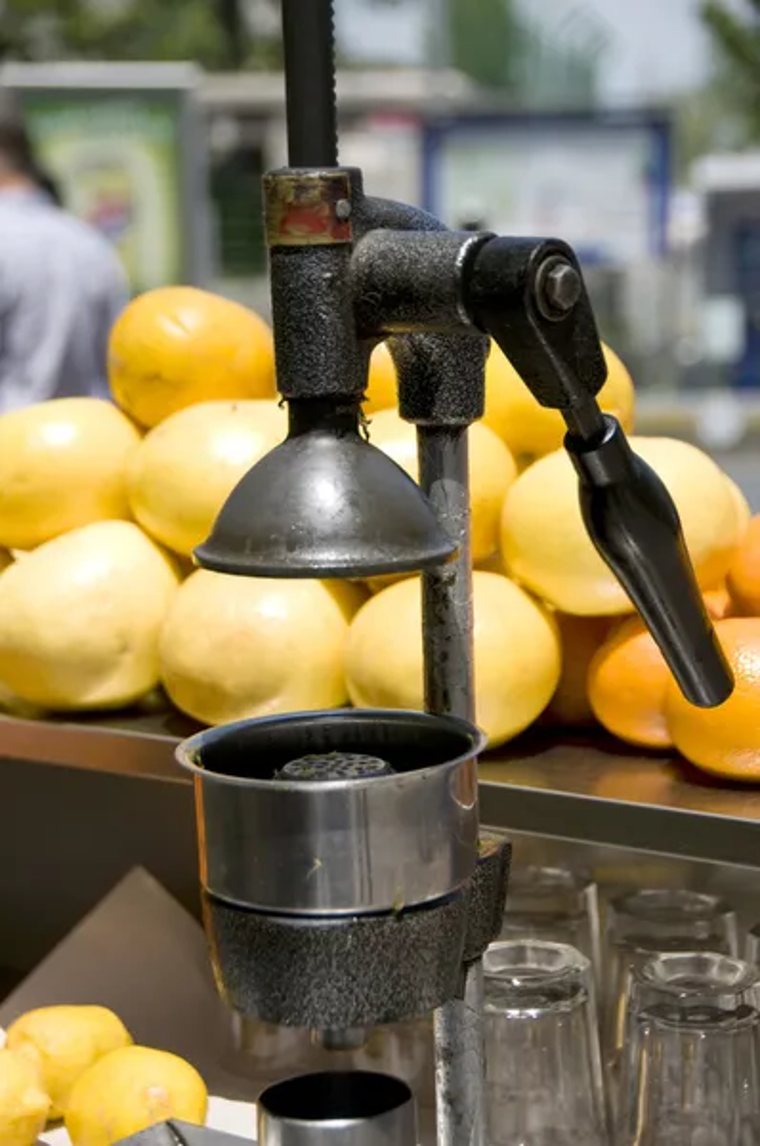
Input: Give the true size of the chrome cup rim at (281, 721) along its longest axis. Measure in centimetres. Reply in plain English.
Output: That's around 11.6 centimeters.
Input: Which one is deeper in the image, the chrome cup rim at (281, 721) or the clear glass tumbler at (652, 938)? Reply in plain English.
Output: The clear glass tumbler lies farther out.
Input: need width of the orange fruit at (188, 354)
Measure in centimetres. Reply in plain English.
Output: 9.0 centimeters wide.
